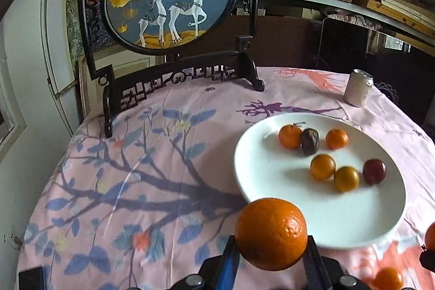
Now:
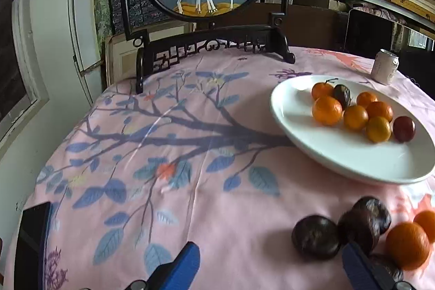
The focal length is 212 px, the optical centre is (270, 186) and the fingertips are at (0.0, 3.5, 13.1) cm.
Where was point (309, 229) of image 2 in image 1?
out of view
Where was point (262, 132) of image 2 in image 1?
[228, 192]
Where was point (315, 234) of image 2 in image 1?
out of view
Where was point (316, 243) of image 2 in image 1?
out of view
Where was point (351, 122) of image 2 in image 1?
[317, 173]
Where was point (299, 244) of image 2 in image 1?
out of view
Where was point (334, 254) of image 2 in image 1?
out of view
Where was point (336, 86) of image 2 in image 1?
[304, 131]
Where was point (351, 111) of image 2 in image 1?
[317, 162]
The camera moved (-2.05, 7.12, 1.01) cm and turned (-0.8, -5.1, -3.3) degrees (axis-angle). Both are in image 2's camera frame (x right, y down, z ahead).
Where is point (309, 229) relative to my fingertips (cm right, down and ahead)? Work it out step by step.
Same point in image 1: out of view, so can't triangulate
Depth: about 16.5 cm
Right of the camera: about 3.2 cm
Down from the camera: about 3.4 cm
Offset = (right, down, depth) - fingertips = (3.2, 3.4, 16.5) - (0.0, 3.5, 13.1) = (3.2, -0.1, 3.4) cm
Is that point where the fingertips would close? no
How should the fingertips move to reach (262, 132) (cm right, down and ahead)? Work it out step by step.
Same point in image 1: (228, 192)
Lens distortion: small
Without the rotation = (228, 192) rotated by (0.8, 5.1, 3.3) degrees = (247, 187)
Shift in y = 187 - 132 = 55 px
Pixels from centre = 187 - 186 = 1 px
Depth = (focal length * move down - pixels from centre * move ahead) / shift = (212 * 7.12 - 1 * 1.01) / 55 = (1509.44 - 1.01) / 55 = 1508.43 / 55 = 27.4 cm
Right of the camera: about -1.0 cm
Down from the camera: about -7.2 cm
Offset = (right, down, depth) - fingertips = (-1.0, -7.2, 27.4) - (0.0, 3.5, 13.1) = (-1.0, -10.7, 14.3) cm
Is that point where the fingertips would close? no
